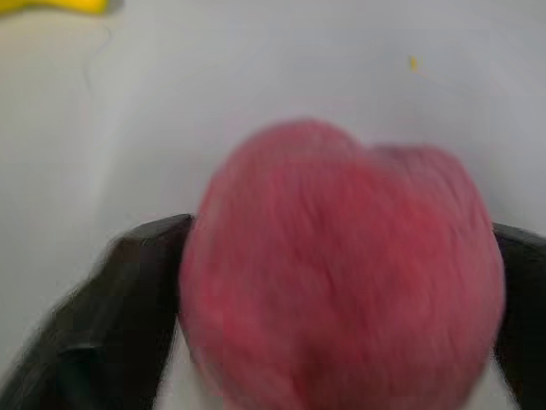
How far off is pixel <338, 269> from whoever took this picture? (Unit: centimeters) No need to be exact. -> 6 centimetres
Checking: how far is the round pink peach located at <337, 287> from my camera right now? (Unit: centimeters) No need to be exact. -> 6 centimetres
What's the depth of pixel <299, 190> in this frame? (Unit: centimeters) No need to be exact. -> 7 centimetres
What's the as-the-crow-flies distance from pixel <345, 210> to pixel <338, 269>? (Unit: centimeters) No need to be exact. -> 1 centimetre
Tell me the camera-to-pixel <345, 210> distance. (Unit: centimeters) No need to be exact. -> 7 centimetres
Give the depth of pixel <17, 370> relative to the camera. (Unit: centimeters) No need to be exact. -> 6 centimetres
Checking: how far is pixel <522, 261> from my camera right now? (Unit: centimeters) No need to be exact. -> 7 centimetres
